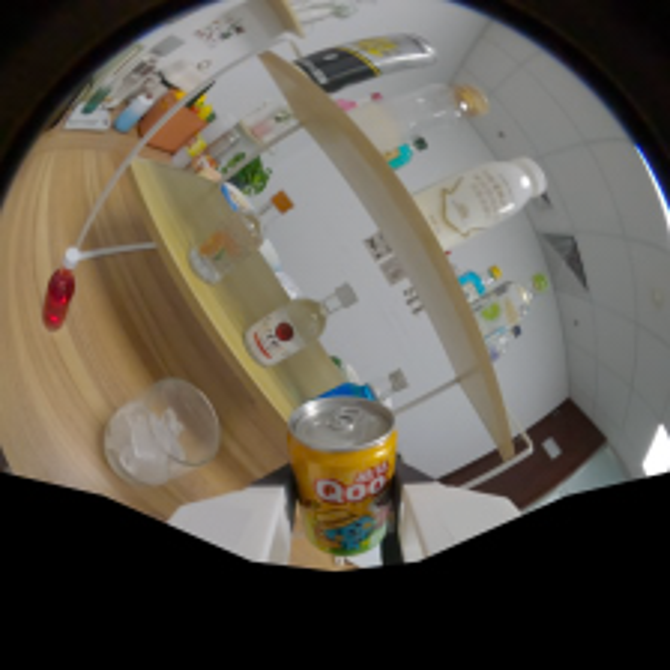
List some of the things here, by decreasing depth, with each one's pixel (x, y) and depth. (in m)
green plant: [252, 177]; 1.148 m
wooden shelf: [174, 198]; 0.202 m
white bottle: [297, 324]; 0.198 m
clear glass with ice: [171, 429]; 0.183 m
wooden shelf: [348, 148]; 0.159 m
white bottle: [486, 195]; 0.149 m

